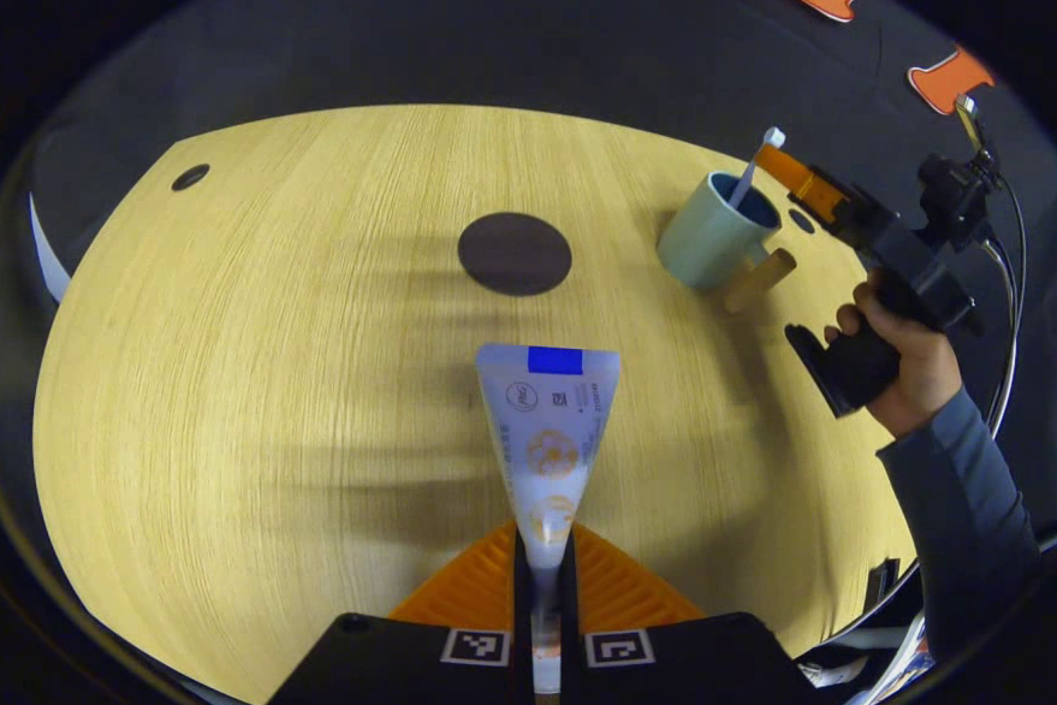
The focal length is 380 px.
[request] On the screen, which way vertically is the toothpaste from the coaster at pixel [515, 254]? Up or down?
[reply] down
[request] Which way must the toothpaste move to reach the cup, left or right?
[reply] right
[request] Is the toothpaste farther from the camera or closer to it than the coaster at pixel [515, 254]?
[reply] closer
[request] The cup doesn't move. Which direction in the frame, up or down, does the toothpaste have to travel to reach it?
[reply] up
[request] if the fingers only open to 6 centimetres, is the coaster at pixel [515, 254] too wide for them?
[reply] yes
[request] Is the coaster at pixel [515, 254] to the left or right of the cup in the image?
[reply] left
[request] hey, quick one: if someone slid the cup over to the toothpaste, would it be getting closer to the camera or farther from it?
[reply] closer
